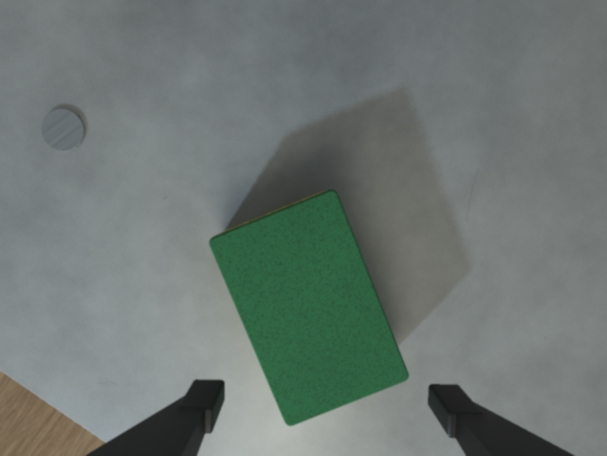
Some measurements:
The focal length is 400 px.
Looking through the camera, the sponge located at (309, 307) is about 8.2 inches away.
Looking through the camera, the point at (295, 268) is about 8.2 inches away.
Looking through the camera, the coin located at (63, 130) is about 9.2 inches away.
Looking through the camera, the point at (428, 307) is about 9.8 inches away.
Looking through the camera, the point at (67, 74) is about 9.2 inches away.
Looking through the camera, the point at (5, 197) is about 9.4 inches away.
The direct distance between the point at (428, 307) and the coin located at (63, 130) works out to 9.4 inches.
In camera coordinates, the point at (457, 68) has a depth of 9.3 inches.
